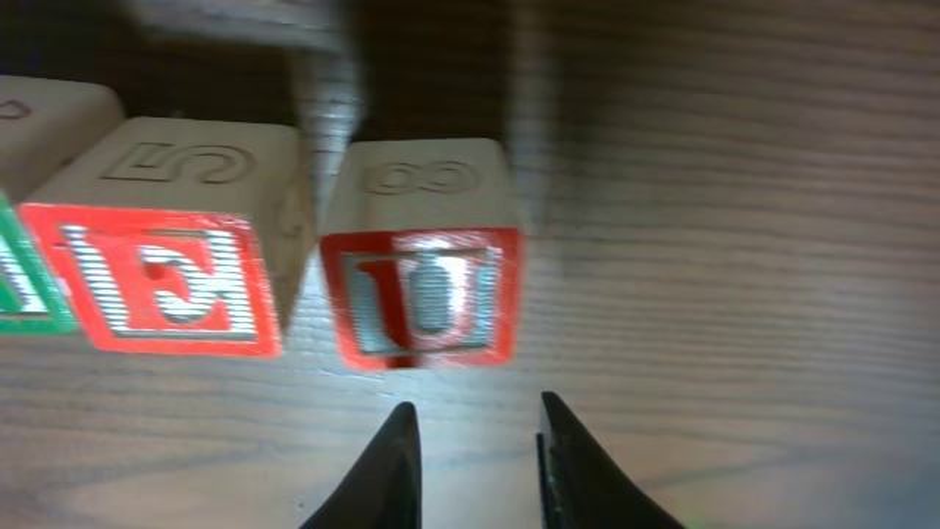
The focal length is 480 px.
Q1. how far away is the light-wood cube at pixel [60, 115] from the camera in this shot
A1. 0.072 m.

Q2. The light-wood cube at pixel [60, 115] is to the right of the end effector, true? True or false?
A2. False.

